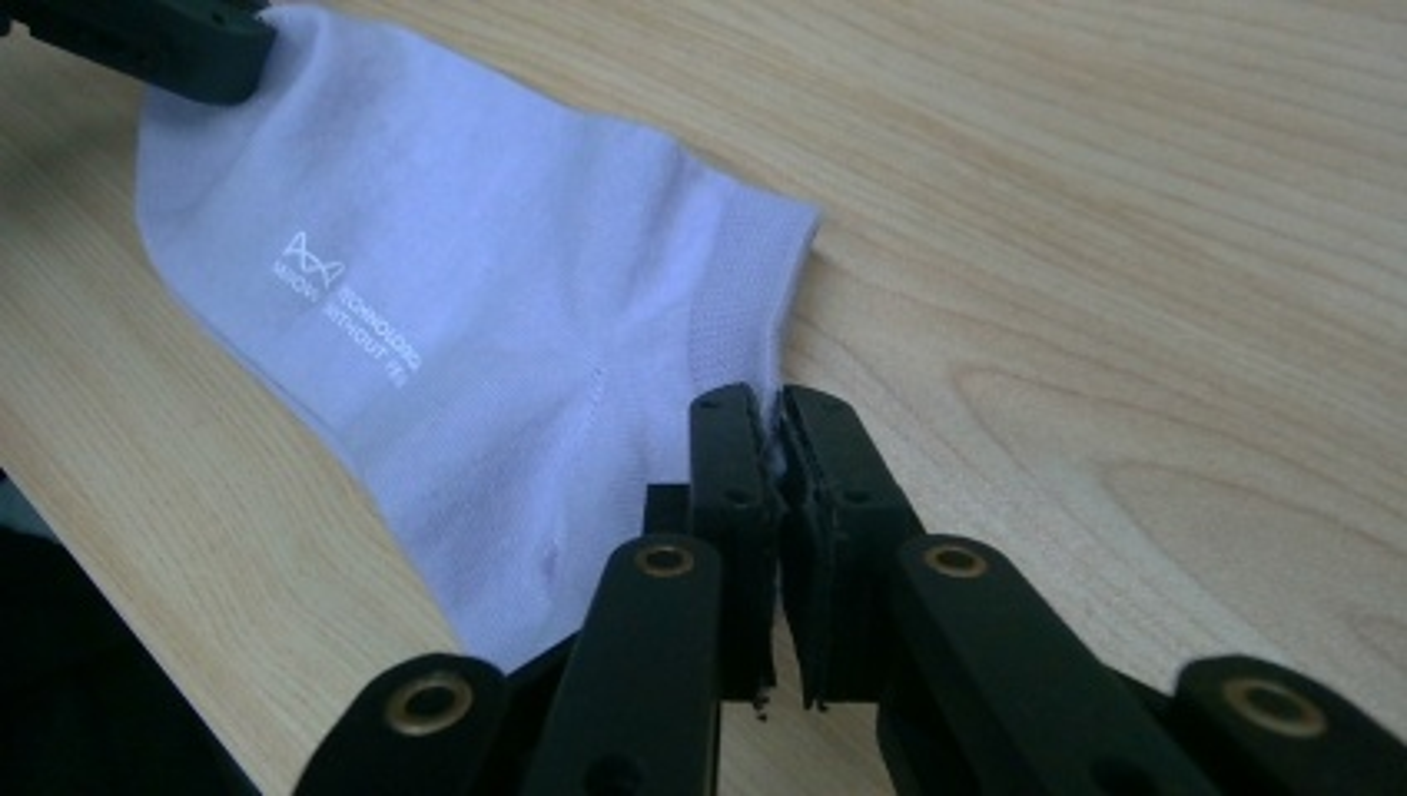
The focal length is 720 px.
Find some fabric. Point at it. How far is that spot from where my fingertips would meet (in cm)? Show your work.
Where the fingertips would meet: pixel (759, 439), depth: about 11.2 cm
Fabric: pixel (482, 273), depth: about 14.4 cm
Ahead = object depth - fingertip depth = 14.4 - 11.2 = 3.2 cm
Right of the fingertips: about -5.3 cm
Down from the fingertips: about -3.1 cm
Total distance = sqrt(ahead^2 + right^2 + down^2) = sqrt(3.2^2 + (-5.3)^2 + (-3.1)^2) = 6.9 cm
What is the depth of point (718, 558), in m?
0.070
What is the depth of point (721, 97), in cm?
15.5
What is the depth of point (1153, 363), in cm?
12.2
